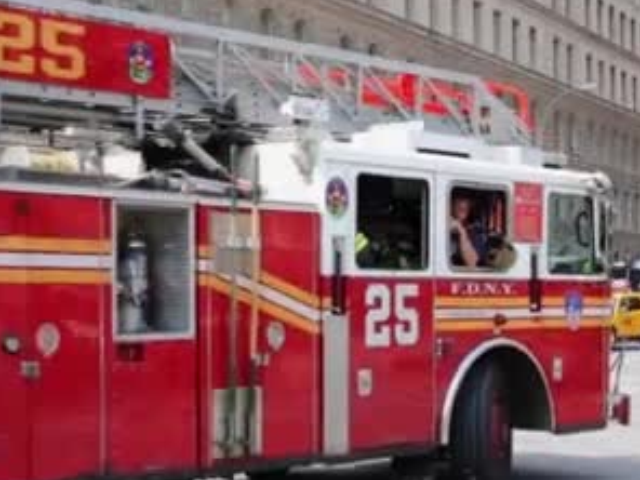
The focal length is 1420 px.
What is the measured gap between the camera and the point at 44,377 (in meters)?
7.76

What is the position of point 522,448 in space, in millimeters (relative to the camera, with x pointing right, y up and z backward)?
(2154, -2224, -15051)

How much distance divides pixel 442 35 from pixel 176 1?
20283 mm

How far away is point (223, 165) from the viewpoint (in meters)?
9.61

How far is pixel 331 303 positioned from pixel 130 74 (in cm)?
200

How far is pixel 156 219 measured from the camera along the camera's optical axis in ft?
27.9

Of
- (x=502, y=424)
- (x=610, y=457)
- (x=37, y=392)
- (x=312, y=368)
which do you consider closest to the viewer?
(x=37, y=392)

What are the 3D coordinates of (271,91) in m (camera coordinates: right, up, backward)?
(-0.34, 1.05, -10.20)

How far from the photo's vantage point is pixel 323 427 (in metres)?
9.40

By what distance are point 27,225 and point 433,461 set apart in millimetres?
4275

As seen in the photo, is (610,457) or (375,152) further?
(610,457)

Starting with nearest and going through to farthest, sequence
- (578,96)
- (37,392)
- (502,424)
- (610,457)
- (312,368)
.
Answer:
(37,392)
(312,368)
(502,424)
(610,457)
(578,96)

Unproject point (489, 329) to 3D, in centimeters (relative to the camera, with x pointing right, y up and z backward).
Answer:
(129, -68, -1075)

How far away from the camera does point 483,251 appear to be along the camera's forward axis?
35.3 ft

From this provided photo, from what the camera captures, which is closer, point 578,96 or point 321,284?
point 321,284

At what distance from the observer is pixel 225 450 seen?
8.71 m

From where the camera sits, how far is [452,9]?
62585 millimetres

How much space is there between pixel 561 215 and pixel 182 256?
13.3ft

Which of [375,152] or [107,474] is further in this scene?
[375,152]

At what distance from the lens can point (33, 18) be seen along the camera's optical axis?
27.3ft

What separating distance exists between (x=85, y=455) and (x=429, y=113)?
5.06 meters

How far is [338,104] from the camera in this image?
35.6 ft

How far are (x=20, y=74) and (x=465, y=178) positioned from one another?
3671 mm
